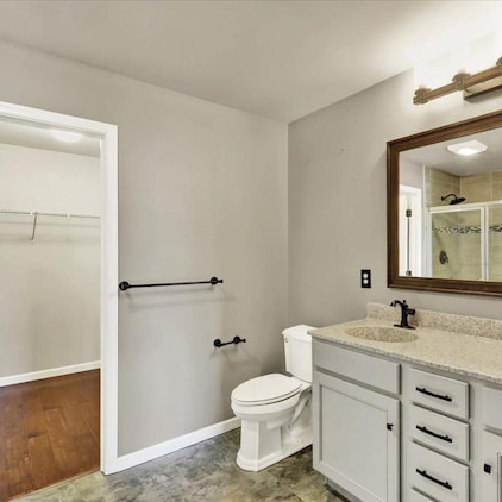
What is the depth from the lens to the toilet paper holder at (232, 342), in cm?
269.1
